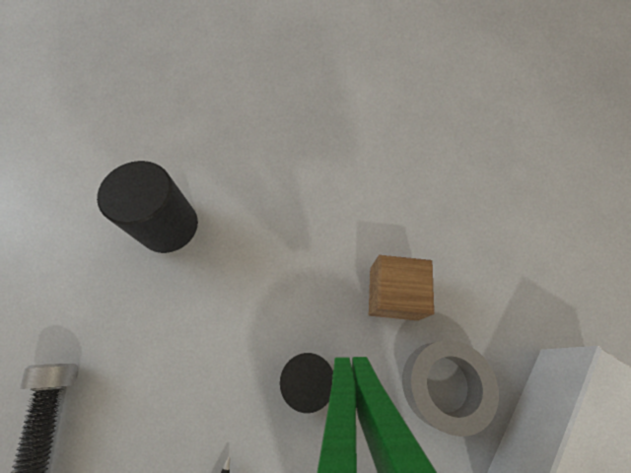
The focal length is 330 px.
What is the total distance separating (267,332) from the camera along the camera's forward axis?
0.700 feet

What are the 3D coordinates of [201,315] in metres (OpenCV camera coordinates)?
(-0.075, 0.052, 0.216)

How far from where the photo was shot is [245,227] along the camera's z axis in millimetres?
240

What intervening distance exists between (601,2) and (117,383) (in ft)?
1.829

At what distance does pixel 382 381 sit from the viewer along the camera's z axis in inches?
8.05

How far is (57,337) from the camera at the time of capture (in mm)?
209

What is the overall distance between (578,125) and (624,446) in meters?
0.247

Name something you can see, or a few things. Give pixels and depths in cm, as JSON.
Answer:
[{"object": "bolt", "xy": [41, 414], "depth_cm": 17.8}, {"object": "cylinder", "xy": [307, 382], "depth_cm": 18.4}, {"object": "block", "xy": [401, 288], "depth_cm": 19.3}]

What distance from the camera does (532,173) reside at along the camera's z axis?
0.264 meters

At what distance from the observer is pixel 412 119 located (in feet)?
0.920

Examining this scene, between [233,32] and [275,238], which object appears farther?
[233,32]

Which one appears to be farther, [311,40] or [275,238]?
[311,40]

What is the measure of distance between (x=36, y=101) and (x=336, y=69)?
0.259 metres

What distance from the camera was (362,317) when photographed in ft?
0.717

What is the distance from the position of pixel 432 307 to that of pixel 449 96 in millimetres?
202

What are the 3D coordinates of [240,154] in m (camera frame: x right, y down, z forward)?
(-0.061, -0.066, 0.263)

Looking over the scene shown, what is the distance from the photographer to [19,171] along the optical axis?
0.252 m

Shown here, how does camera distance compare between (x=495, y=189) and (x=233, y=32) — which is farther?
(x=233, y=32)
